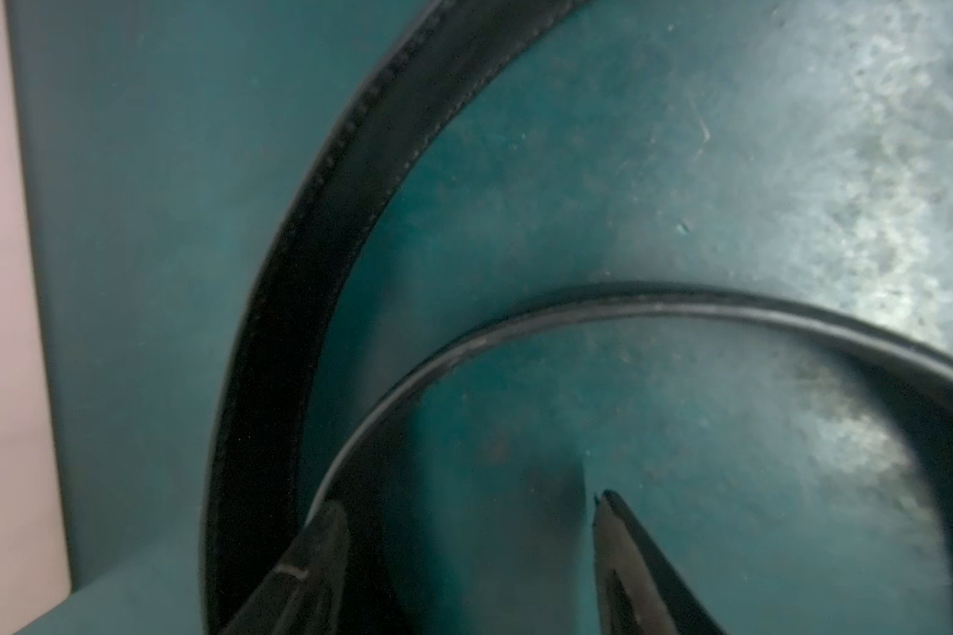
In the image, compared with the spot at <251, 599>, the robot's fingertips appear higher.
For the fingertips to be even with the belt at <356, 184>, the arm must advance 46 mm.
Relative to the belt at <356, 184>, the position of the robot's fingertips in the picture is lower.
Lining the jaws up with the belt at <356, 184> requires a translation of 26 mm left and 64 mm up.
